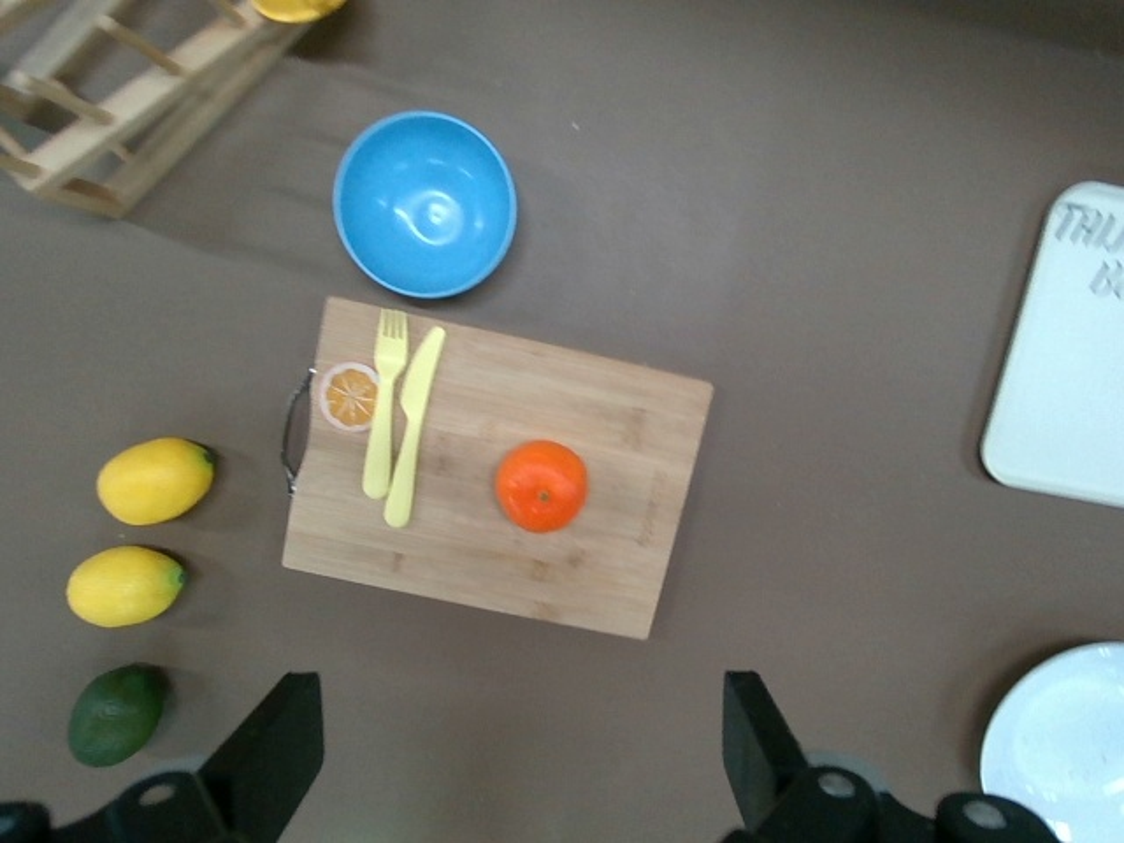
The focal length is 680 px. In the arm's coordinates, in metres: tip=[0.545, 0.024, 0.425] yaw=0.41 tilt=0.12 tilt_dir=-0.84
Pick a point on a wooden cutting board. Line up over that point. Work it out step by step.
Wooden cutting board: at (504, 390)
Spot straight below the gripper: (536, 404)
Offset right in the image ~ -0.026 m
Offset up in the image ~ 0.012 m
Image right, in the arm's axes = (cos(yaw), sin(yaw)) = (cos(0.41), sin(0.41)) = (0.917, 0.399)
Image up, in the arm's axes = (-sin(yaw), cos(yaw)) = (-0.399, 0.917)
Move = offset right * image right + offset up * image up = -0.026 * (0.917, 0.399) + 0.012 * (-0.399, 0.917) = (-0.029, 0.001) m
Target = tip + move = (0.545, 0.024) + (-0.029, 0.001) = (0.516, 0.025) m
Distance to move = sqrt((-0.029)**2 + 0.001**2) = 0.029 m
Lined up already (within 0.02 m)? 0.029 >= 0.02, so no
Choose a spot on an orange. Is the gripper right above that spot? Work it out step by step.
Orange: at (540, 478)
Spot straight below the gripper: (536, 404)
Offset right in the image ~ 0.002 m
Offset up in the image ~ -0.049 m
Image right, in the arm's axes = (cos(yaw), sin(yaw)) = (cos(0.41), sin(0.41)) = (0.917, 0.399)
Image up, in the arm's axes = (-sin(yaw), cos(yaw)) = (-0.399, 0.917)
Move = offset right * image right + offset up * image up = 0.002 * (0.917, 0.399) + (-0.049) * (-0.399, 0.917) = (0.021, -0.044) m
Target = tip + move = (0.545, 0.024) + (0.021, -0.044) = (0.566, -0.020) m
Distance to move = sqrt(0.021**2 + (-0.044)**2) = 0.049 m
Lined up (within 0.02 m)? 0.049 >= 0.02, so no
